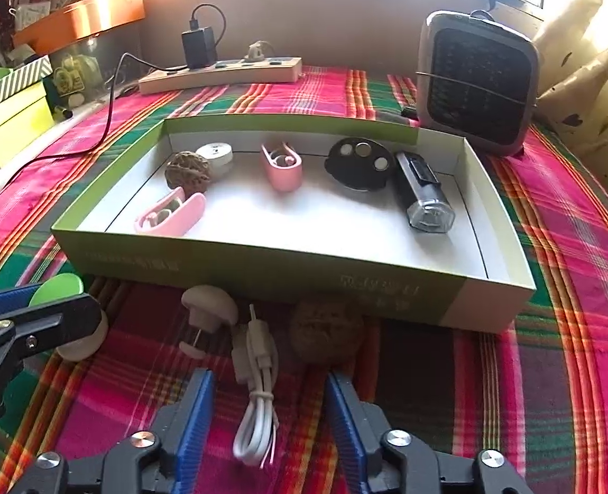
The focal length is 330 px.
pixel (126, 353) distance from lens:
12.9 centimetres
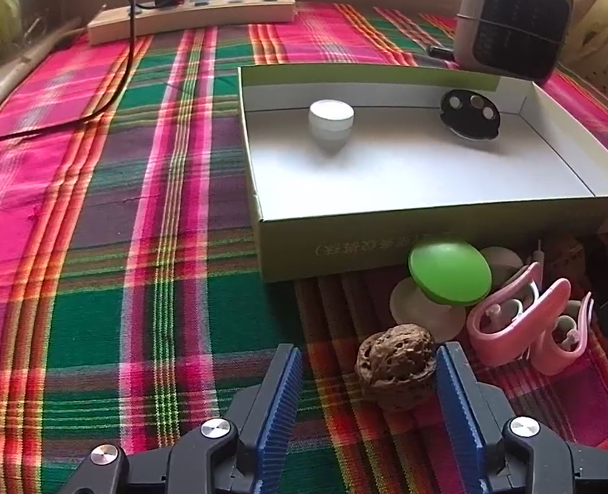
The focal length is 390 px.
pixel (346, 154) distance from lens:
22.2 centimetres
